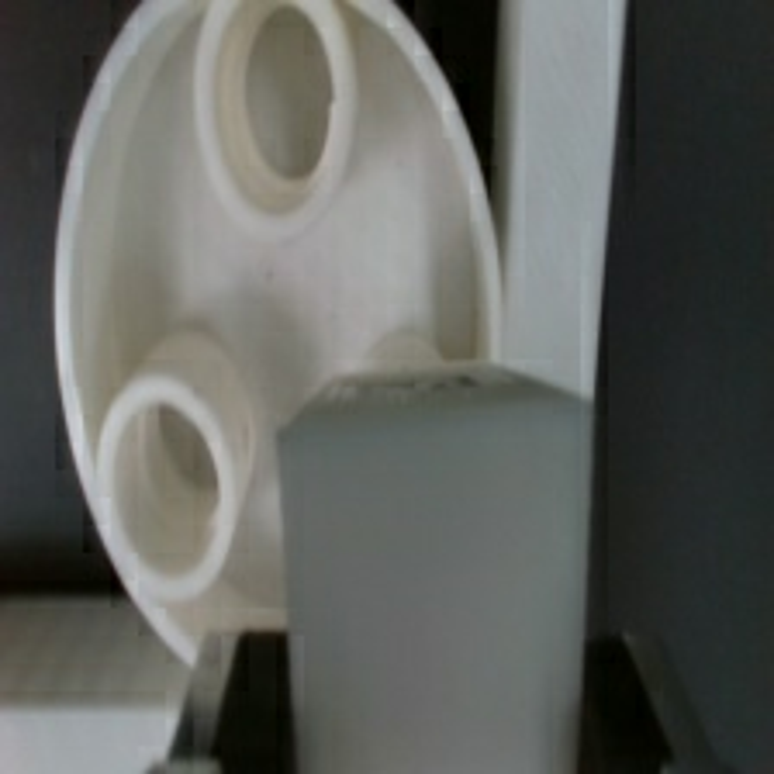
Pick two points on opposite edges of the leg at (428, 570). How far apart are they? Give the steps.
True size ≈ 3.9 cm
Opposite edges: (288, 570), (585, 570)
Apparent size = 585 − 288 = 297 px
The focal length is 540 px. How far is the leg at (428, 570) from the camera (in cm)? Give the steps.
Depth = focal length × true size / apparent size = 540 × 3.9 / 297 = 7.1 cm
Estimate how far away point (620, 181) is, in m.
0.143
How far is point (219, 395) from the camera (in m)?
0.136
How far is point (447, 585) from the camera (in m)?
0.071
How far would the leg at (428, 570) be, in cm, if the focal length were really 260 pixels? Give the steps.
Depth = focal length × true size / apparent size = 260 × 3.9 / 297 = 3.4 cm
